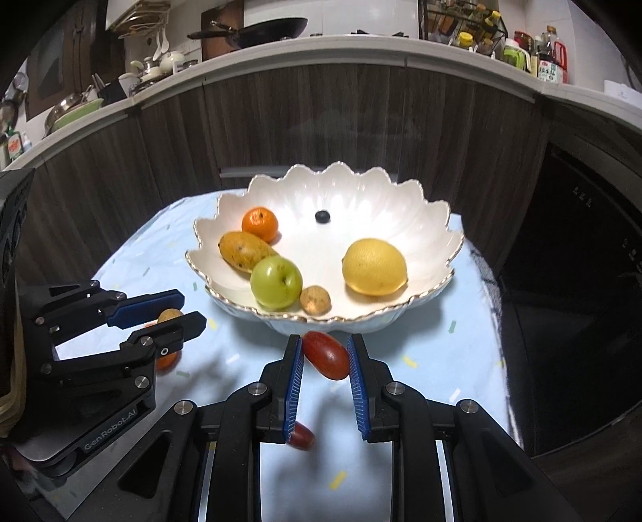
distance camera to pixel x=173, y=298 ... 5.8 inches
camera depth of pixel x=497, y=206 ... 22.5 inches
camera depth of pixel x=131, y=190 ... 27.7 inches
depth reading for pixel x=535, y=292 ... 18.2 inches
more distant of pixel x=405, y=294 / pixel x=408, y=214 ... Pixel x=408, y=214
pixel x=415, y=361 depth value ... 7.6 inches
